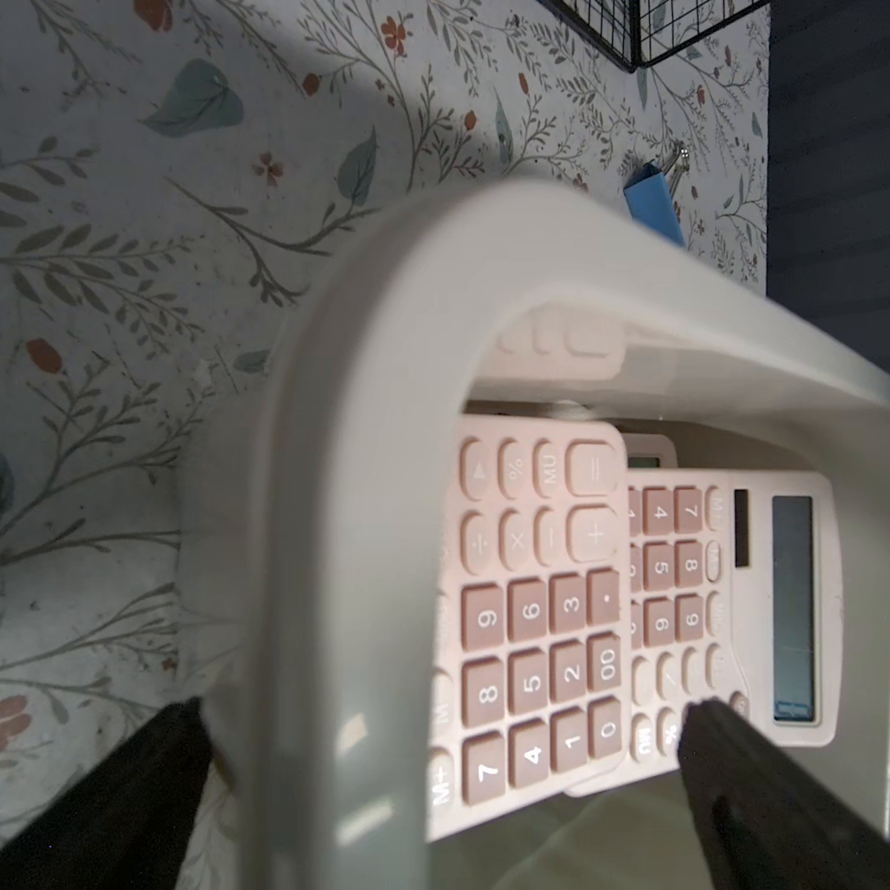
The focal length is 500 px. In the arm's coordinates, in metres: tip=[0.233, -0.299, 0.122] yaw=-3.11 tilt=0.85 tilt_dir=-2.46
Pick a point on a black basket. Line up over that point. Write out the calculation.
Black basket: pixel (639, 32)
Spot straight below the gripper: (235, 600)
Error right in the image ≈ 0.249 m
Error up in the image ≈ 0.300 m
Image right, in the arm's axes = (cos(yaw), sin(yaw)) = (cos(-3.11), sin(-3.11)) = (-1.000, -0.032)
Image up, in the arm's axes = (-sin(yaw), cos(yaw)) = (0.032, -1.000)
Move = error right × image right + error up × image up = 0.249 × (-1.000, -0.032) + 0.300 × (0.032, -1.000) = (-0.239, -0.308) m
Goal = tip + move = (0.233, -0.299) + (-0.239, -0.308) = (-0.006, -0.607) m
Length of the move = √((-0.239)² + (-0.308)²) = 0.390 m
Already lined up (within 0.02 m)? 0.390 ≥ 0.02, so no
